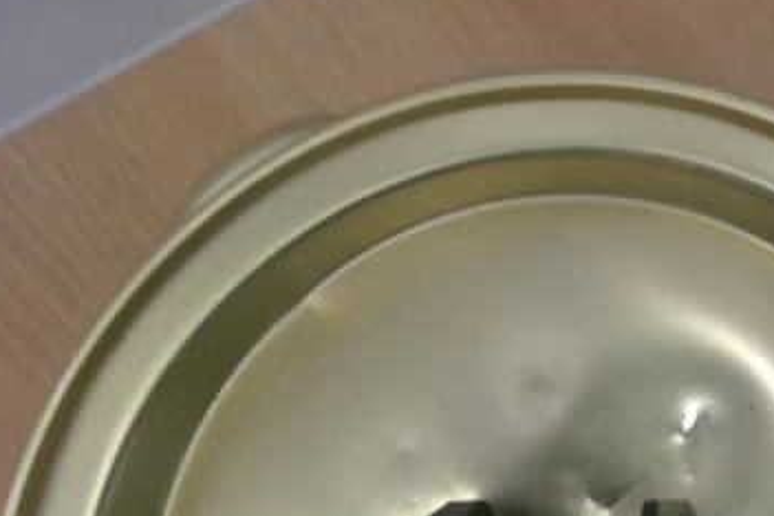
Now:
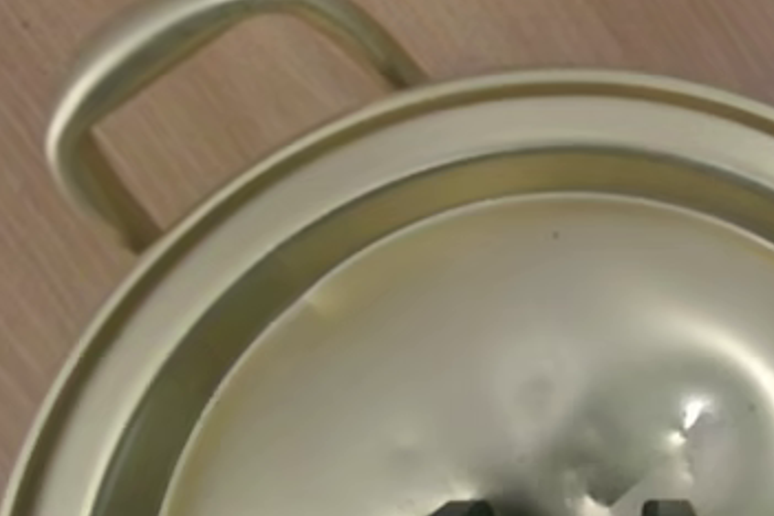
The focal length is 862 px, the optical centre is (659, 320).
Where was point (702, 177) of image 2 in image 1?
moved
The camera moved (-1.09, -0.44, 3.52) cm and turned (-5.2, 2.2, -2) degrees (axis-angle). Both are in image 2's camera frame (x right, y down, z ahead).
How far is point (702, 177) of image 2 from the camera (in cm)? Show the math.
Same point in image 1: it moved, so can't triangulate
Depth by eye: about 14.0 cm
